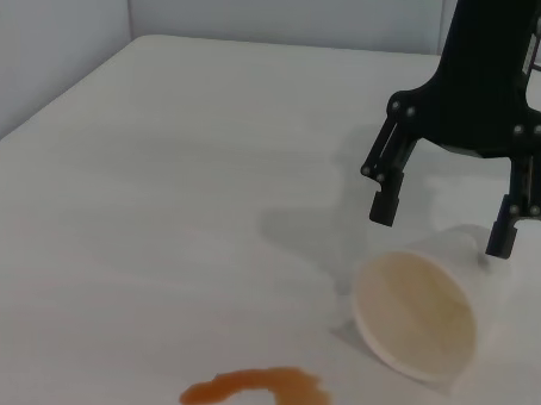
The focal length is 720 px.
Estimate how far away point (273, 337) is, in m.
0.432
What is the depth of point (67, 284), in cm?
48.2
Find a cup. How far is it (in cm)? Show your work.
Pixel: (427, 298)
Edges: (415, 242), (462, 371)
Size in the image = √((462 − 415)² + (371 − 242)²) = 137 px
Actual size ≈ 7.4 cm
Distance from the camera = focal length × actual size ÷ size in the image = 720 × 7.4 ÷ 137 = 38.9 cm
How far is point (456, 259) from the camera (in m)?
0.404
